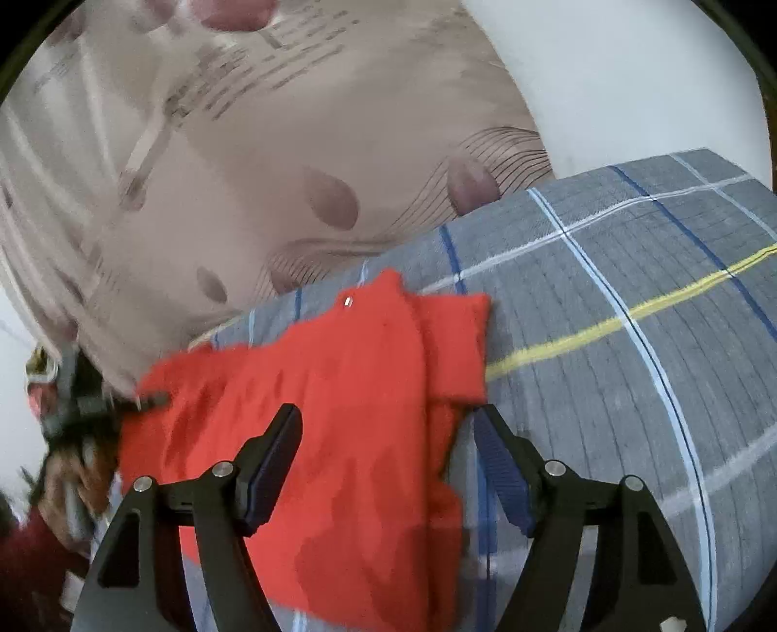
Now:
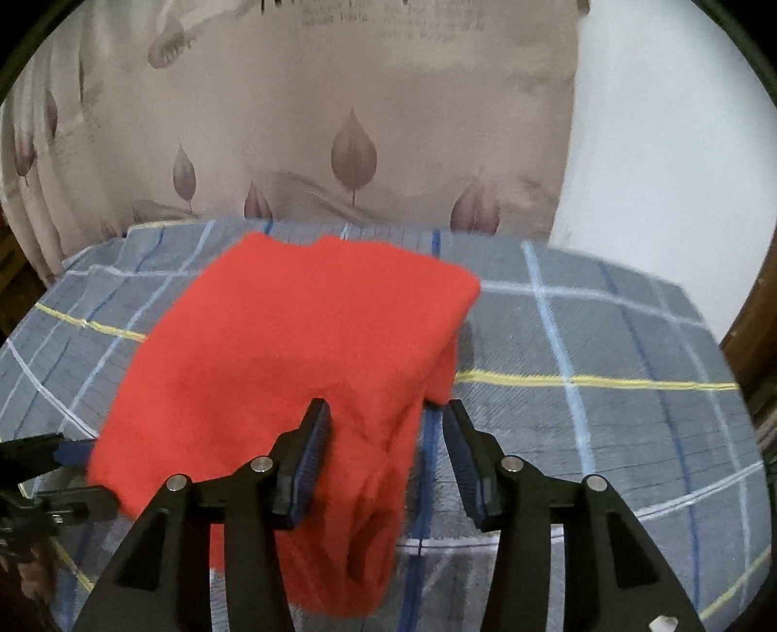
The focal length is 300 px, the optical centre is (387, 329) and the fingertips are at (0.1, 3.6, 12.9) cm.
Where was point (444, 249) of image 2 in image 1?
[456, 238]
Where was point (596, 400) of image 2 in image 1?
[665, 326]
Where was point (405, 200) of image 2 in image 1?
[402, 210]
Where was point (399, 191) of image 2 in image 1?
[392, 205]
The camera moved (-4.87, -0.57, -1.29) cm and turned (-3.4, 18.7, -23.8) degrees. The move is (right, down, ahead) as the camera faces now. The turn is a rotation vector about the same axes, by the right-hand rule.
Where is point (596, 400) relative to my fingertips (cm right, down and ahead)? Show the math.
In image 1: (665, 326)
Lens distortion: too large to triangulate
Estimated depth ≈ 17.6 cm
Right of the camera ≈ 15.3 cm
Down from the camera ≈ 5.2 cm
Offset = (right, down, depth) - fingertips = (15.3, 5.2, 17.6) - (0.1, 3.6, 12.9) = (15.2, 1.6, 4.7) cm
Would the fingertips close on that exact spot? no
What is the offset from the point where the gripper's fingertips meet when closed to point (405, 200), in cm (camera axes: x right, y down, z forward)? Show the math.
In image 1: (402, 210)
Lens distortion: small
Corrected for the turn = (402, 210) rotated by (3.4, -18.7, 23.8) degrees = (357, 184)
Parallax in x = 357 - 405 = -48 px
Pixels from centre = 357 - 387 = -30 px
Depth = (focal length × move right - pixels from centre × move ahead) / parallax = (300 × (-4.87) - (-30) × (-1.29)) / (-48) = (-1461 - 38.7) / (-48) = -1499.7 / (-48) = 31.2 cm
Right of the camera ≈ 2.0 cm
Down from the camera ≈ -14.4 cm
Offset = (right, down, depth) - fingertips = (2.0, -14.4, 31.2) - (0.1, 3.6, 12.9) = (1.9, -18.0, 18.3) cm
Would the fingertips close on that exact spot? no
